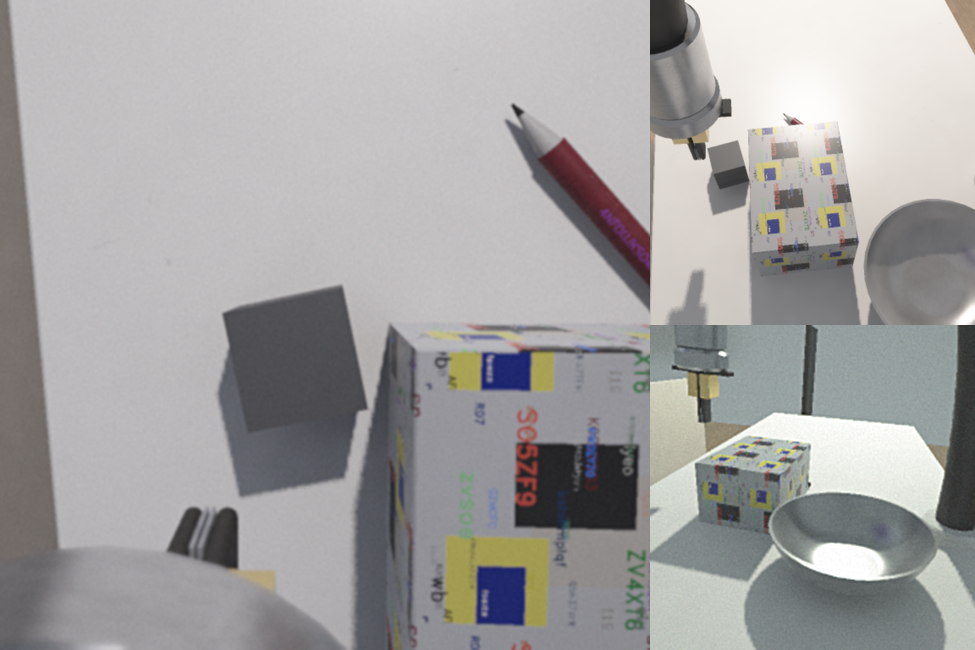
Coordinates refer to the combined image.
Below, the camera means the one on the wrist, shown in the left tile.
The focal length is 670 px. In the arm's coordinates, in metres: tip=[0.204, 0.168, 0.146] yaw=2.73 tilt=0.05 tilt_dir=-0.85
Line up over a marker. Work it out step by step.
Marker: pixel (611, 216)
Where the gripper would land: (260, 434)
Offset right in the image ≈ 0.135 m
Offset up in the image ≈ 0.088 m
Image right, in the arm's axes = (cos(yaw), sin(yaw)) = (cos(2.73), sin(2.73)) = (-0.916, 0.400)
Image up, in the arm's axes = (-sin(yaw), cos(yaw)) = (-0.400, -0.916)
Move = offset right × image right + offset up × image up = 0.135 × (-0.916, 0.400) + 0.088 × (-0.400, -0.916) = (-0.159, -0.027) m
Goal = tip + move = (0.204, 0.168) + (-0.159, -0.027) = (0.045, 0.141) m
Length of the move = √((-0.159)² + (-0.027)²) = 0.161 m
Lined up before moving (within 0.02 m)? 0.161 ≥ 0.02, so no
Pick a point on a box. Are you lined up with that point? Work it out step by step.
Box: pixel (563, 486)
Where the gripper would land: (260, 434)
Offset right in the image ≈ 0.094 m
Offset up in the image ≈ 0.009 m, ignoring height (the point only appears below the landing spot because of the viewpoint)
Image right, in the arm's axes = (cos(yaw), sin(yaw)) = (cos(2.73), sin(2.73)) = (-0.916, 0.400)
Image up, in the arm's axes = (-sin(yaw), cos(yaw)) = (-0.400, -0.916)
Move = offset right × image right + offset up × image up = 0.094 × (-0.916, 0.400) + 0.009 × (-0.400, -0.916) = (-0.090, 0.029) m
Goal = tip + move = (0.204, 0.168) + (-0.090, 0.029) = (0.114, 0.197) m
Length of the move = √((-0.090)² + 0.029²) = 0.095 m
Lined up (within 0.02 m)? 0.095 ≥ 0.02, so no
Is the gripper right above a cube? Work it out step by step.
Cube: pixel (294, 359)
Where the gripper would land: (260, 434)
Offset right in the image ≈ 0.017 m
Offset up in the image ≈ 0.037 m
Image right, in the arm's axes = (cos(yaw), sin(yaw)) = (cos(2.73), sin(2.73)) = (-0.916, 0.400)
Image up, in the arm's axes = (-sin(yaw), cos(yaw)) = (-0.400, -0.916)
Move = offset right × image right + offset up × image up = 0.017 × (-0.916, 0.400) + 0.037 × (-0.400, -0.916) = (-0.030, -0.027) m
Goal = tip + move = (0.204, 0.168) + (-0.030, -0.027) = (0.174, 0.141) m
Length of the move = √((-0.030)² + (-0.027)²) = 0.040 m
Lined up (within 0.02 m)? 0.040 ≥ 0.02, so no
